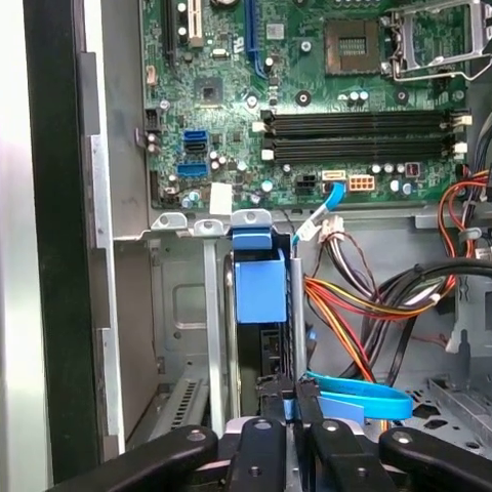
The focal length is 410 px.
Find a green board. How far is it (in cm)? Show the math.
Pixel: (201, 91)
Endpoints: (146, 105), (464, 105)
Size in pixels = 464 - 146 = 318 px
True size ≈ 25.2 cm
Distance from the camera = focal length * true size / size in pixels = 410 * 25.2 / 318 = 32.5 cm
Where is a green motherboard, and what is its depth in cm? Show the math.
Pixel: (274, 101)
Endpoints: (146, 105), (464, 105)
Size in pixels = 464 - 146 = 318 px
True size ≈ 25.2 cm
Distance from the camera = focal length * true size / size in pixels = 410 * 25.2 / 318 = 32.5 cm
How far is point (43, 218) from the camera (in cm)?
15.9
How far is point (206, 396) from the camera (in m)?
0.293
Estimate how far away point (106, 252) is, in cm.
16.8
